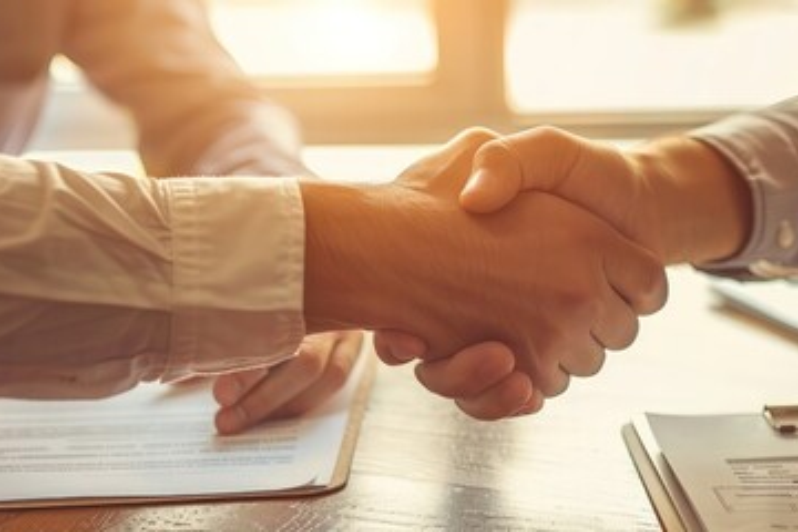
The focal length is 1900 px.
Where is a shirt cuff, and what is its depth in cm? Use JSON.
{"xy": [233, 273], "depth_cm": 106.8}
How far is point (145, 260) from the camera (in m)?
1.053
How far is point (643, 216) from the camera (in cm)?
126.7
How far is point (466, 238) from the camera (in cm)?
118.2
